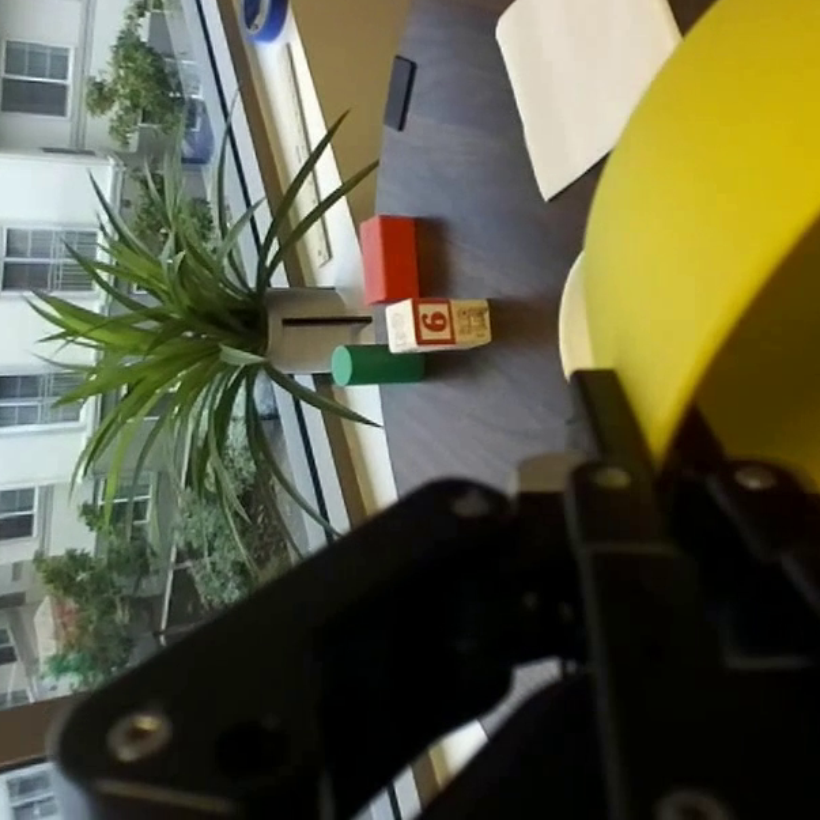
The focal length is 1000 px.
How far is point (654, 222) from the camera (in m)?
0.15
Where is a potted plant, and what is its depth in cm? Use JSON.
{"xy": [195, 335], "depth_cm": 102.3}
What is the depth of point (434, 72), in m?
0.69
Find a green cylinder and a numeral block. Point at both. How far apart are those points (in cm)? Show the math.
Green cylinder: pixel (363, 362), depth ≈ 67.4 cm
Numeral block: pixel (430, 325), depth ≈ 61.6 cm
Offset in the image plane ≈ 5.2 cm
Depth offset = 67.4 − 61.6 = 5.8 cm
Straight-line distance = √(offset in the image plane² + depth offset²) = √(5.2² + 5.8²) = 7.8 cm
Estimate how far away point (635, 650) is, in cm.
8.9
